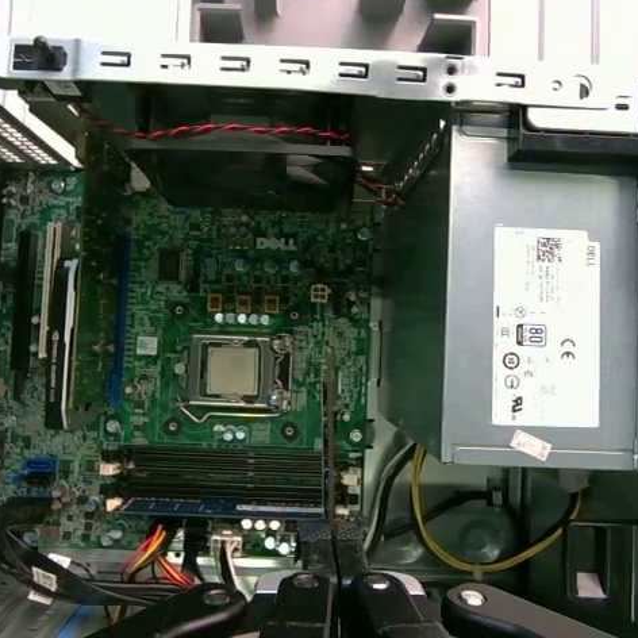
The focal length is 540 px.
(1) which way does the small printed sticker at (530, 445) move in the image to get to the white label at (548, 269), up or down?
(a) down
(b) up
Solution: b
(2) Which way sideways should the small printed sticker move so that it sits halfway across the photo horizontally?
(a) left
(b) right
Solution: a
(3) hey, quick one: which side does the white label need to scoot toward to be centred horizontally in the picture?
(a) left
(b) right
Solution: a
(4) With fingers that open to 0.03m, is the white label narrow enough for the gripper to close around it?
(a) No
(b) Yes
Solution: a
